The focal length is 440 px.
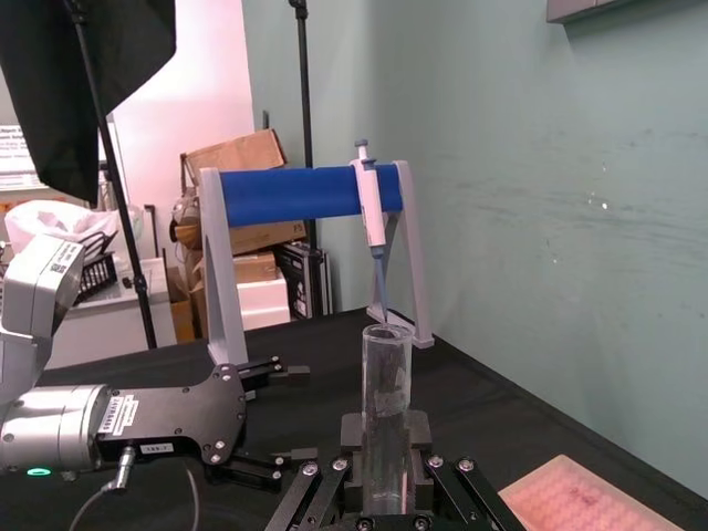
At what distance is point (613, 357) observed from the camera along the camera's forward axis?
0.736m

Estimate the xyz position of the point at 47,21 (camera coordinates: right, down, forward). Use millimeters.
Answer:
(-643, -519, 894)

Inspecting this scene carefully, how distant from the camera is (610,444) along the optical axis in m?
0.441

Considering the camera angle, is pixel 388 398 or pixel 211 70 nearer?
pixel 388 398

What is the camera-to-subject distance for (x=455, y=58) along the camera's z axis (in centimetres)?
95.8

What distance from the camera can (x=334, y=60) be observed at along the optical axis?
1479 mm

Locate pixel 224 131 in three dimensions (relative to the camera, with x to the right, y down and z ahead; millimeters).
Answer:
(-771, -813, 2493)

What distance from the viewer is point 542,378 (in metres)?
0.887

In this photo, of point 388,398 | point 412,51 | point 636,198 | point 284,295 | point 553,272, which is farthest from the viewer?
point 284,295

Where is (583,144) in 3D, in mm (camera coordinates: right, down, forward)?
(376, -214, 722)

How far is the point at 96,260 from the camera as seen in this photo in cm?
114.8

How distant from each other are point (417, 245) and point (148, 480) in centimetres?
44.9

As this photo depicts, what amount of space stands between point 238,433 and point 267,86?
2.200m

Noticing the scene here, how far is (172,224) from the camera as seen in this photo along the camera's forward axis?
2.225m

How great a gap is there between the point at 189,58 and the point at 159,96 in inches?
10.48

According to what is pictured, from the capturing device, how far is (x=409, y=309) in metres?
1.282

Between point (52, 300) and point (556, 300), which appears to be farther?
point (556, 300)

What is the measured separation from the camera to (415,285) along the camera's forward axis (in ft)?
2.156

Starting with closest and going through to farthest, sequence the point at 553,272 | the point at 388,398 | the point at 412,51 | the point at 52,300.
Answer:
the point at 388,398 < the point at 52,300 < the point at 553,272 < the point at 412,51

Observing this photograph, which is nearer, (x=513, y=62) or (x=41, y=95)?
(x=513, y=62)

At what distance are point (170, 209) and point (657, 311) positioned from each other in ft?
7.913

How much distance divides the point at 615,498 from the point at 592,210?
53.9 centimetres

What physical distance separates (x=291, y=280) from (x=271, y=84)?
1.019m
